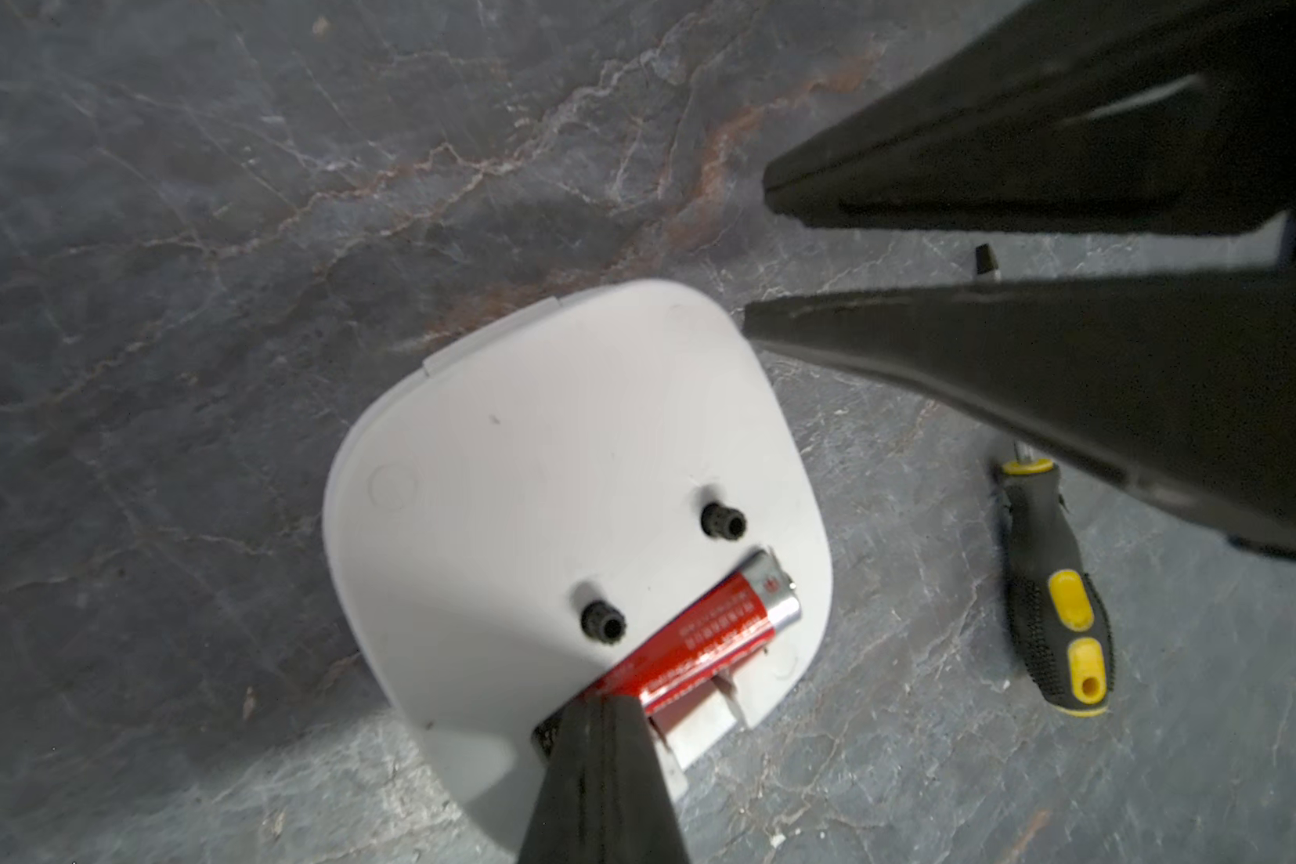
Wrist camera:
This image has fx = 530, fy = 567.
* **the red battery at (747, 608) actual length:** 0.036 meters
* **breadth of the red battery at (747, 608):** 0.012 meters
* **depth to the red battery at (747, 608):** 0.099 meters
